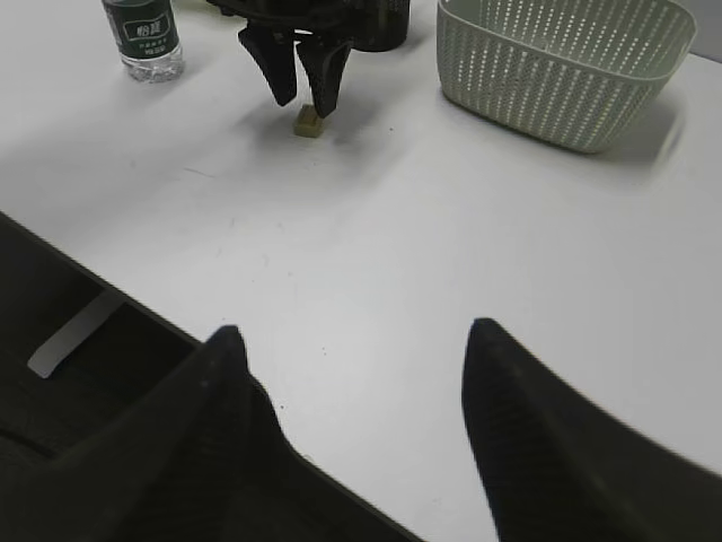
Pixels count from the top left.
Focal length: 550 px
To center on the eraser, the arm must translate left.
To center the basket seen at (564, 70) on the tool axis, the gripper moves 0.170 m right and 0.020 m up.
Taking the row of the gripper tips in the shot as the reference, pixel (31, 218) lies above it.
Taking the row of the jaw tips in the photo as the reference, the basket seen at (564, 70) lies above it.
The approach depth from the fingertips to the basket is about 0.356 m.
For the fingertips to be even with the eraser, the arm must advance 0.407 m.
